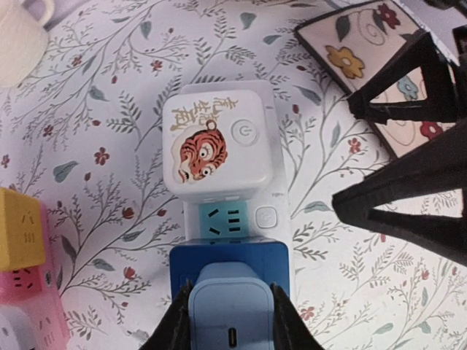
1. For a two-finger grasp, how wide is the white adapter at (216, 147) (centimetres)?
roughly 6 centimetres
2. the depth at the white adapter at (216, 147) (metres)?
roughly 0.13 metres
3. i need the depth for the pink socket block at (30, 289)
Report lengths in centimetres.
roughly 15 centimetres
